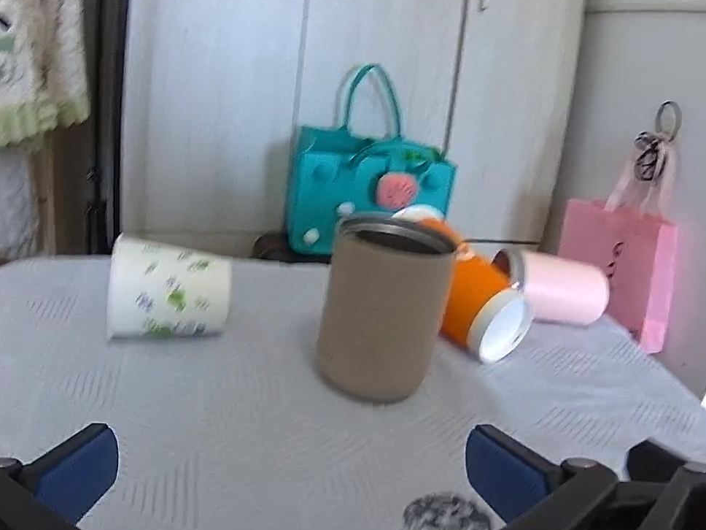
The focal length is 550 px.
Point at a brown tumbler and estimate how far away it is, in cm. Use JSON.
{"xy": [390, 274], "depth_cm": 29.4}
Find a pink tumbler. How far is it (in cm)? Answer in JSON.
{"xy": [564, 290], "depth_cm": 44.8}
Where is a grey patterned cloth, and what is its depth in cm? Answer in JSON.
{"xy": [252, 469], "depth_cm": 27.1}
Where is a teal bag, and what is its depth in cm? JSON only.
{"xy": [338, 169], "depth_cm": 90.4}
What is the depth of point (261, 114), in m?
1.03
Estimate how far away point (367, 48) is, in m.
1.01
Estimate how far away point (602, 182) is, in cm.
109.6
